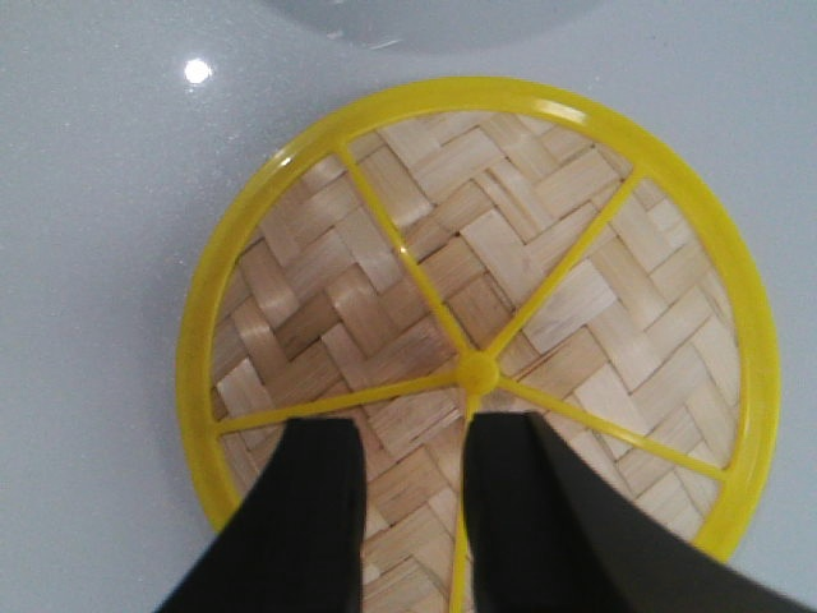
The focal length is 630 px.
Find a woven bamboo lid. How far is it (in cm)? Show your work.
Pixel: (464, 248)
Edges: (180, 401), (759, 281)
Size in the image = √((759 - 180)² + (401 - 281)²) = 591 px
Actual size ≈ 21.5 cm
Depth = focal length · actual size / size in the image = 630 · 21.5 / 591 = 22.9 cm
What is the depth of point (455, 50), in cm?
26.2
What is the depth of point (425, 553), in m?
0.21
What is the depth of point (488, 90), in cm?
23.8
